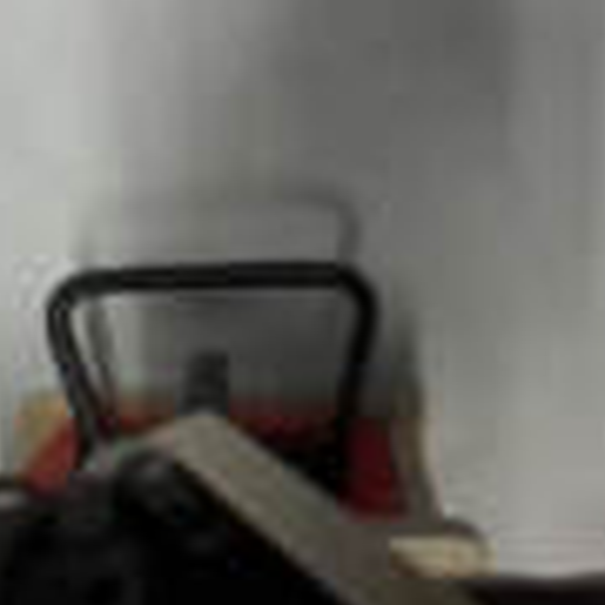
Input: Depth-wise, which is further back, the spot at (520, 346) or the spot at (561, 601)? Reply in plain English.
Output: Comparing the spot at (520, 346) with the spot at (561, 601), the object at greater depth is the spot at (520, 346).
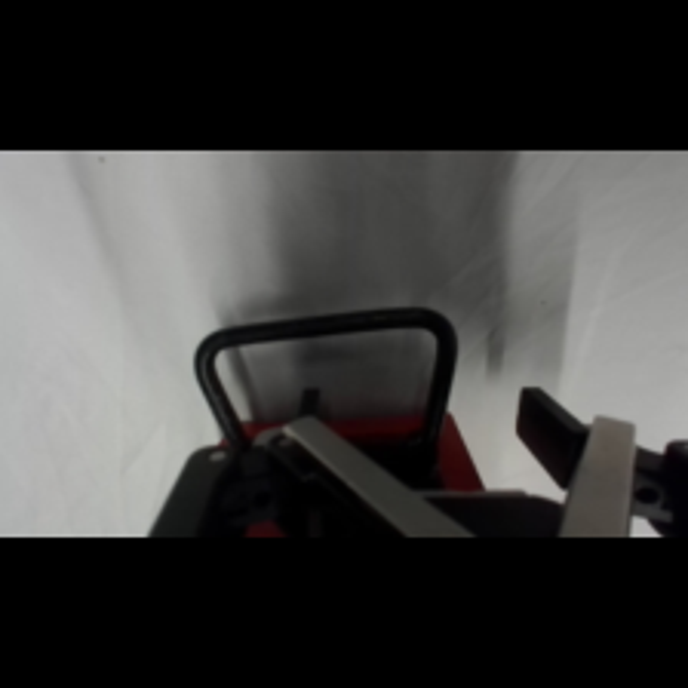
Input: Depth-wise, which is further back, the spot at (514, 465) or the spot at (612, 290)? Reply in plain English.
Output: Comparing the spot at (514, 465) with the spot at (612, 290), the object at greater depth is the spot at (514, 465).
